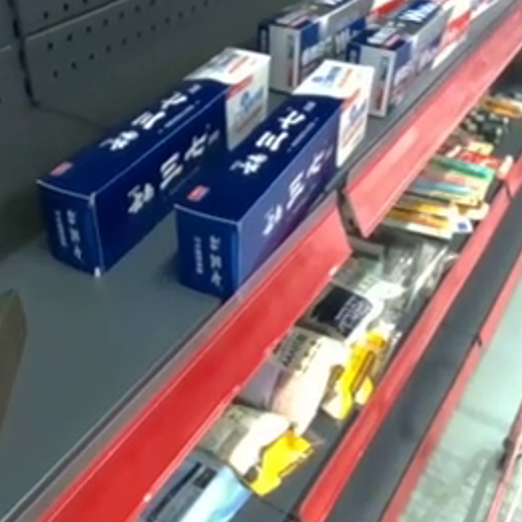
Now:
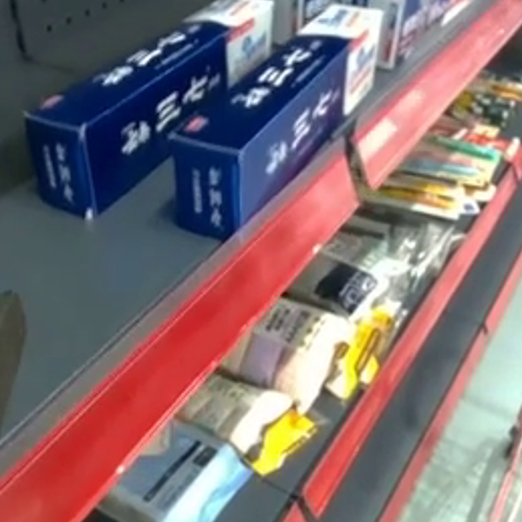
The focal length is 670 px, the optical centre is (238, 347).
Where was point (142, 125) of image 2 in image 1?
[146, 187]
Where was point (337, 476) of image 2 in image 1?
[333, 495]
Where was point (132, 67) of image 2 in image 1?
[137, 131]
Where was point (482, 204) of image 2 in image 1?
[475, 222]
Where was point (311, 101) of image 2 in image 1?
[305, 164]
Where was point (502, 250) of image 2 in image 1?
[497, 263]
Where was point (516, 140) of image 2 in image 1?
[509, 157]
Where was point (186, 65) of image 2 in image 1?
[187, 127]
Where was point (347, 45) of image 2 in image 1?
[340, 105]
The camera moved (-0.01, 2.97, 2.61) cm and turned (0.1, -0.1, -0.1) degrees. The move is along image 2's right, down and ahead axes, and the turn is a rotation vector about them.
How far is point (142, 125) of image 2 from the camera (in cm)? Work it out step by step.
Match in image 1: (146, 187)
Lens distortion: small
Without the rotation = (146, 187) rotated by (-0.1, 0.1, 0.1) degrees = (148, 188)
Disparity in y = 188 - 125 = 63 px
Pixels from centre = 188 - 347 = -159 px
Depth = (focal length * move down - pixels from centre * move ahead) / disparity = (670 * 2.97 - (-159) * 2.61) / 63 = (1989.9 - (-414.99)) / 63 = 2404.89 / 63 = 38.2 cm
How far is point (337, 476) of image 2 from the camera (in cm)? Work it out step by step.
Match in image 1: (333, 495)
Lens distortion: small
Without the rotation = (333, 495) rotated by (-0.1, 0.1, 0.1) degrees = (334, 496)
Disparity in y = 496 - 476 = 20 px
Pixels from centre = 496 - 347 = 149 px
Depth = (focal length * move down - pixels from centre * move ahead) / disparity = (670 * 2.97 - 149 * 2.61) / 20 = (1989.9 - 388.89) / 20 = 1601.01 / 20 = 80.1 cm
